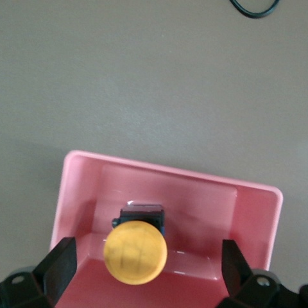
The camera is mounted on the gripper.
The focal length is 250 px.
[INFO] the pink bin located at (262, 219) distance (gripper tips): 8 cm.
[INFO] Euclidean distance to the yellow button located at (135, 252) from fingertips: 2 cm.
